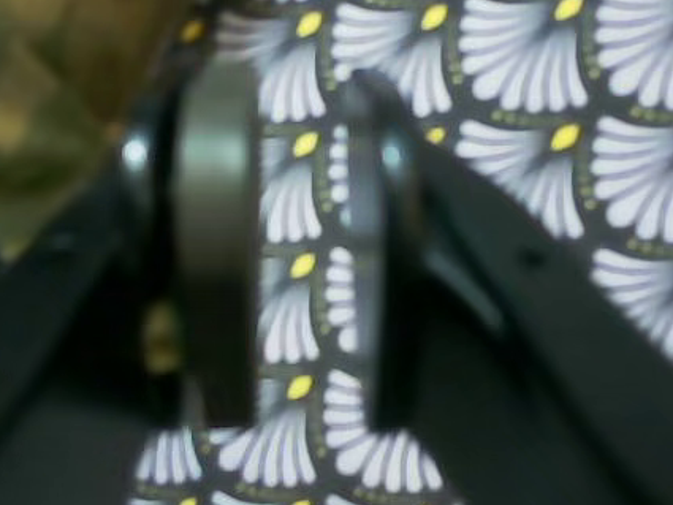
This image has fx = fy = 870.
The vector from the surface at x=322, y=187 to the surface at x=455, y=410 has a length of 10.5 cm.
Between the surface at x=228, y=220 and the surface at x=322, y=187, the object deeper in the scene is the surface at x=322, y=187.
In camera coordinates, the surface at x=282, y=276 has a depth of 19.3 cm.
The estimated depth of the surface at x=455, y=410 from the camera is 9.0 cm.
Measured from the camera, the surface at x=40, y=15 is 16.3 cm away.
